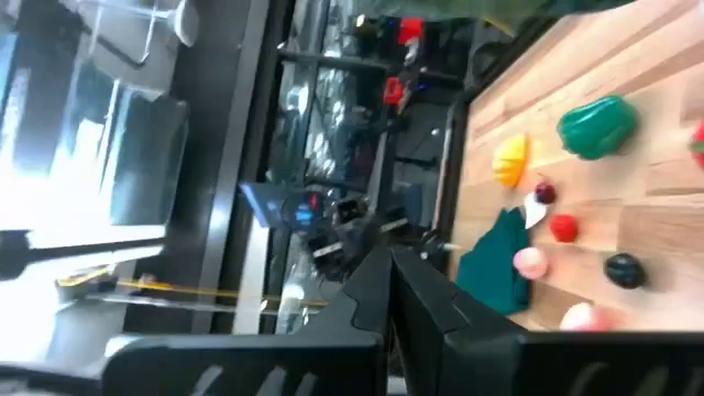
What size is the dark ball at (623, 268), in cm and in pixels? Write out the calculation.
Real span ≈ 2.5 cm
Edges: (616, 255), (633, 288)
Span in the image = √((633 - 616)² + (288 - 255)²) = 37 px
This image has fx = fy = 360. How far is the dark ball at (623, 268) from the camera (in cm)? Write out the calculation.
Depth = focal length × real span / span in the image = 360 × 2.5 / 37 = 24.3 cm
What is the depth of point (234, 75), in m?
3.86
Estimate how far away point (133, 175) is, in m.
3.45
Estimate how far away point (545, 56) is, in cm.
46.9
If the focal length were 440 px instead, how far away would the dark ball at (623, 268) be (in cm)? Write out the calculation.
Depth = focal length × real span / span in the image = 440 × 2.5 / 37 = 29.7 cm
